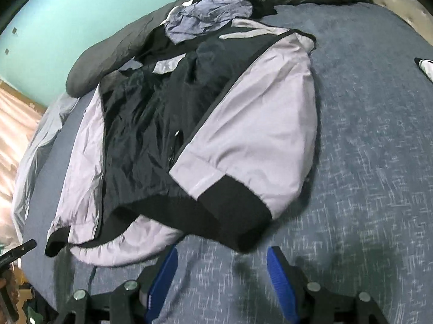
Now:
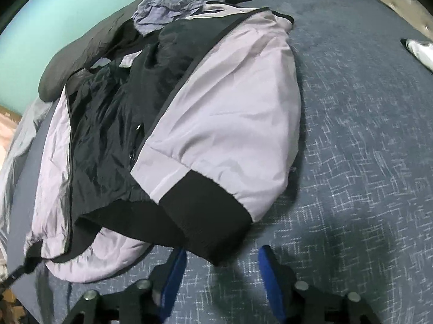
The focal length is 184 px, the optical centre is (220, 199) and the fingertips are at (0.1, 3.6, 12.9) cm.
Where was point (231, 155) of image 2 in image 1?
[259, 166]
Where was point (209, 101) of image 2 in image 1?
[241, 119]
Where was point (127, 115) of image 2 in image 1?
[165, 122]
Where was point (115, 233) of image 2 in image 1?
[151, 223]
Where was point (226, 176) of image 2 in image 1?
[254, 182]
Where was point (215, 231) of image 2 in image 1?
[243, 223]
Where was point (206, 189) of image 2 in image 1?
[238, 191]
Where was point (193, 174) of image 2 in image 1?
[227, 178]
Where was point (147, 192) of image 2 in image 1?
[185, 190]
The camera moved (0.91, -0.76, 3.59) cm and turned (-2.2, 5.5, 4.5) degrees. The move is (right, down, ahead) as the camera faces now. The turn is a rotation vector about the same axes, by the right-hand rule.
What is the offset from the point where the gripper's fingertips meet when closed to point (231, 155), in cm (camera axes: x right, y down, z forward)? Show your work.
Same point in image 1: (259, 166)
Lens distortion: small
Without the rotation = (259, 166) rotated by (2.2, -5.5, -4.5) degrees = (238, 157)
Disparity in x = 238 - 231 = 7 px, too small to triangulate
Depth ≈ 13.7 cm
Right of the camera = (x - centre x) × depth / focal length = (231 - 220) × 13.7 / 184 = 0.8 cm
Down from the camera = (y - centre y) × depth / focal length = (155 - 199) × 13.7 / 184 = -3.3 cm
From the fingertips = (right, down, depth) - fingertips = (0.8, -3.3, 13.7) - (0.1, 3.6, 12.9) = (0.7, -6.9, 0.8) cm
Would the fingertips close on that exact spot? no
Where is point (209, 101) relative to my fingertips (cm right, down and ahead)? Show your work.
Same point in image 1: (241, 119)
Lens distortion: too large to triangulate
Depth ≈ 16.0 cm
Right of the camera ≈ -1.1 cm
Down from the camera ≈ -9.6 cm
From the fingertips = (right, down, depth) - fingertips = (-1.1, -9.6, 16.0) - (0.1, 3.6, 12.9) = (-1.2, -13.2, 3.1) cm
Would the fingertips close on that exact spot? no
